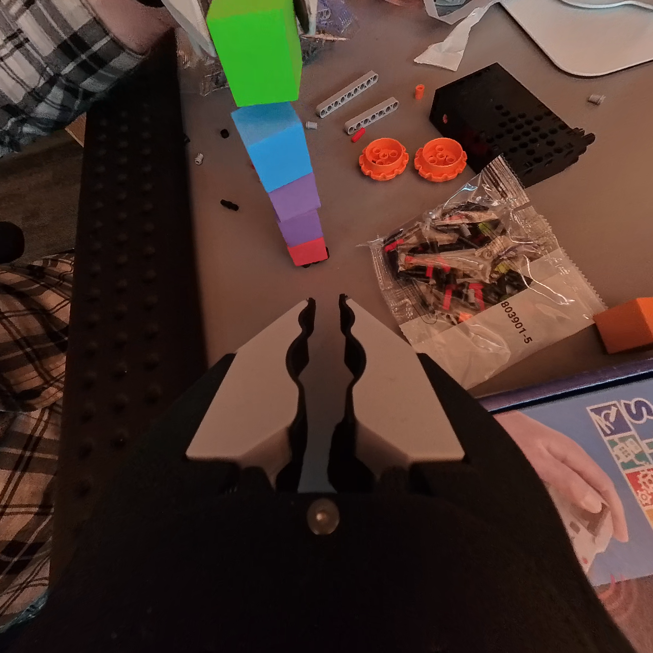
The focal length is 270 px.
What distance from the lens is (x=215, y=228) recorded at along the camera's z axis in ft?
0.781

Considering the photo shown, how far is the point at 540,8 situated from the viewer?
10.62 inches

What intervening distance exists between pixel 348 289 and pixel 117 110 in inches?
11.69

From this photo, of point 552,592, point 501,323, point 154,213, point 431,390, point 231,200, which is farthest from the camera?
point 231,200

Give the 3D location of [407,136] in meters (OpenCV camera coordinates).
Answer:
(0.073, -0.170, 0.245)

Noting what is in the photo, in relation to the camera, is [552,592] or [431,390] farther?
[431,390]

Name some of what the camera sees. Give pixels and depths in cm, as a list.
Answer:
- green cube (257, 56): 9.3 cm

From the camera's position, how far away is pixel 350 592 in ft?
0.135

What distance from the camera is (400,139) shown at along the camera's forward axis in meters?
0.245

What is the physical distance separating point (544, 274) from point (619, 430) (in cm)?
11.1

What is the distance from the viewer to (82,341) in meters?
0.194

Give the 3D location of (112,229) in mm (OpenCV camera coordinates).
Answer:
(-174, -79, 222)

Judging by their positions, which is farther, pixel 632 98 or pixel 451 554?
pixel 632 98

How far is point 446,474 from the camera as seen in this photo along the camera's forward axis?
60 mm

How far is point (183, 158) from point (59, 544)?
303 mm

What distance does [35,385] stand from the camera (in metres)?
0.216

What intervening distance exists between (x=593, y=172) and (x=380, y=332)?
0.243 meters

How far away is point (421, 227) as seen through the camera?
0.204m
